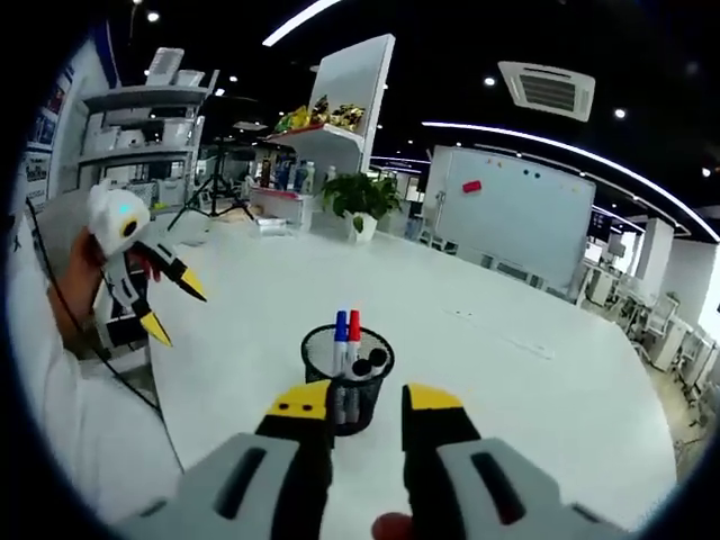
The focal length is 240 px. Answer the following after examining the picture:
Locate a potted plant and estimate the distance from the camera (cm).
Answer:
(360, 201), 93.4 cm

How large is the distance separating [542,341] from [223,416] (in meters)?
0.640

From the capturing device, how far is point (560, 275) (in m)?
0.970

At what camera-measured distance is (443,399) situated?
8.6cm

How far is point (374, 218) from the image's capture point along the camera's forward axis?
3.305 ft

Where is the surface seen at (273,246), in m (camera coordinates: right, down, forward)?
(-0.347, -0.083, 0.781)

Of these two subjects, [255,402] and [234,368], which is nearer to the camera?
[255,402]

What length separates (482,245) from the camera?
49.56 inches

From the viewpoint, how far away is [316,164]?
1.424 m

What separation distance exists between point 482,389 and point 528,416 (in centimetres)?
9.1

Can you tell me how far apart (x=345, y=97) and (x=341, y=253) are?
1.113 metres

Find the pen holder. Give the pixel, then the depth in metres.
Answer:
(343,377), 0.177 metres

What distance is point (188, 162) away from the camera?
153.1 cm

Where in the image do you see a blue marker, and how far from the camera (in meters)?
(340,334), 0.235 meters

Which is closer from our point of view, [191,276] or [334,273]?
[191,276]

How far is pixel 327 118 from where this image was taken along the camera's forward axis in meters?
1.004

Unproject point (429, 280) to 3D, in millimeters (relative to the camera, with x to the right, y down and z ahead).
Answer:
(176, 31, 723)

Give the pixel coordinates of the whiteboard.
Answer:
(518, 219)

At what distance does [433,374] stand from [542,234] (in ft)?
3.660

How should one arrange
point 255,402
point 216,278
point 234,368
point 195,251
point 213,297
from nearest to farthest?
point 255,402 → point 234,368 → point 213,297 → point 216,278 → point 195,251

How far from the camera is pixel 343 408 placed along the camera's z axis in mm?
196
